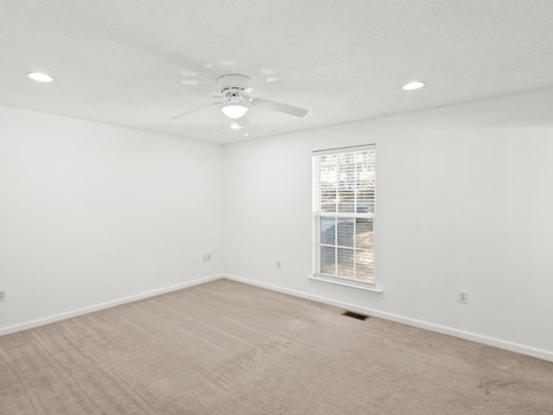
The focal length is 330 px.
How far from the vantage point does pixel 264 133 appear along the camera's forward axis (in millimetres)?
4953

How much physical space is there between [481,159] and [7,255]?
5.01 meters

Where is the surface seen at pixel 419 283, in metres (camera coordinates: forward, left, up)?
(3.90, -1.58, -0.86)

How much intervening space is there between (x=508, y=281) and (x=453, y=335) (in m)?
0.78

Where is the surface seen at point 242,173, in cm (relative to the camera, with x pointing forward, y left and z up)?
(551, 60, 57)

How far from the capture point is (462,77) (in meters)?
2.82

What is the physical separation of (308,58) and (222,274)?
4.32m

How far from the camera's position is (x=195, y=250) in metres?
5.32

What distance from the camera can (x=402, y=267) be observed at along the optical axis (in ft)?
13.2

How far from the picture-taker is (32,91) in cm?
278

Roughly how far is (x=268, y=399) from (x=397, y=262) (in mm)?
2352

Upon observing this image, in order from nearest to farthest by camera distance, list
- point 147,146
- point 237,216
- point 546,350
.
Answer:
point 546,350, point 147,146, point 237,216

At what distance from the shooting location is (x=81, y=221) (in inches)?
152

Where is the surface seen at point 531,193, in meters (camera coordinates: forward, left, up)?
(3.27, -2.32, 0.13)

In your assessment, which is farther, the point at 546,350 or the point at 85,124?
the point at 85,124

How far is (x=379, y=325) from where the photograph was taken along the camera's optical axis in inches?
152

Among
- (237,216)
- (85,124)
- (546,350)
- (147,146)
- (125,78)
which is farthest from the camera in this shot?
(237,216)

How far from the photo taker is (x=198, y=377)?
2590mm

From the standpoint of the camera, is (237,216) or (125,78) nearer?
(125,78)

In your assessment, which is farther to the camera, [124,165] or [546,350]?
[124,165]

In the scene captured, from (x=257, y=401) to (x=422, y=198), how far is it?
2.77 m

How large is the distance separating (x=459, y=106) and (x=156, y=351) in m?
3.90

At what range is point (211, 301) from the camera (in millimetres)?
4495
